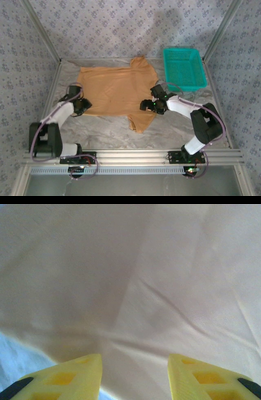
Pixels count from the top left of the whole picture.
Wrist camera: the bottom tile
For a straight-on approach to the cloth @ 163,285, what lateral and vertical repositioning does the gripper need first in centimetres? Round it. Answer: right: 2 centimetres, up: 4 centimetres
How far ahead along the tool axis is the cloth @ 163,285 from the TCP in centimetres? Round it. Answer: 3 centimetres
